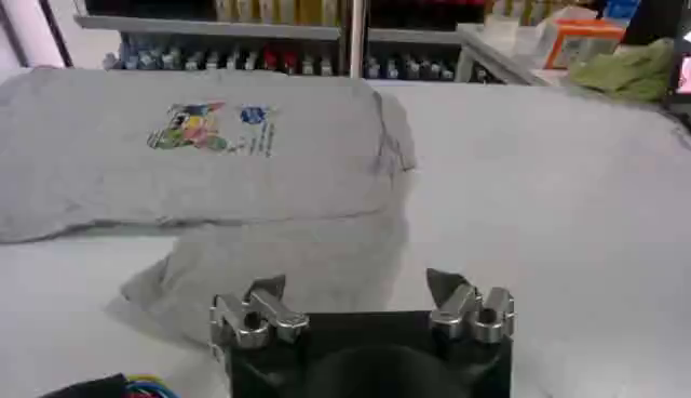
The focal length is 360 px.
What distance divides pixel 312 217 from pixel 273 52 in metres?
1.237

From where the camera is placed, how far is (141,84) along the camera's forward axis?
56.7cm

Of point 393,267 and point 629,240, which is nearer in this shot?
point 393,267

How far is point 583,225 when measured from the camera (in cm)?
35.8

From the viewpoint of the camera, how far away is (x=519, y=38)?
41.24 inches

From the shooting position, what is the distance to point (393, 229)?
33.1 cm

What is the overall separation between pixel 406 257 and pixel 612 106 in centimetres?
58.3

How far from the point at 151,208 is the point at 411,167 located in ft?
0.912

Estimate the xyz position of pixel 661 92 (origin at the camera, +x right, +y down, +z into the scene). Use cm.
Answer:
(58.1, -21.0, 66.0)

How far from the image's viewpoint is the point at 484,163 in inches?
17.43

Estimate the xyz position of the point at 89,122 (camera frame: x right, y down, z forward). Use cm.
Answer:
(-33.9, -10.7, 45.9)

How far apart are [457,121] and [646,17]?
3.245 ft

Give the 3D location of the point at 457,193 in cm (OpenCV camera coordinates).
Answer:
(11.6, -1.4, 38.7)

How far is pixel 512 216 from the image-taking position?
362 mm

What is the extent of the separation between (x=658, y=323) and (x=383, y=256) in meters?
0.213

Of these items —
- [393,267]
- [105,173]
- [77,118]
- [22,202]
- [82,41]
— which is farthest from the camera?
[82,41]

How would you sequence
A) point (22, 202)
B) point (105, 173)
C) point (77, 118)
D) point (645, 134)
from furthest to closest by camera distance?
point (645, 134) → point (77, 118) → point (105, 173) → point (22, 202)

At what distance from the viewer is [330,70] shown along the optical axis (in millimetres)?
1378

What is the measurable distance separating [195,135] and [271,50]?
3.564 feet

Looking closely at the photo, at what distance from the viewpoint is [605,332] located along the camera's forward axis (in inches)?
10.19

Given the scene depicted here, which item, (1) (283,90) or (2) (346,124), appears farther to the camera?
(1) (283,90)

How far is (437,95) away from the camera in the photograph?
616 mm

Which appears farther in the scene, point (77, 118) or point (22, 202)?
point (77, 118)
